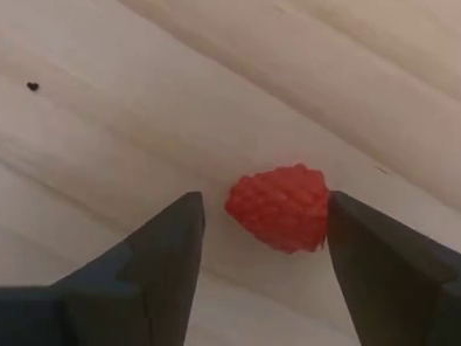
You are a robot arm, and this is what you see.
Operator: Does the small red raspberry fit in 0.012 m of space side to side? True or false?
Robot: False
Operator: What distance separates the small red raspberry from the camera?
Robot: Somewhere near 0.097 m.
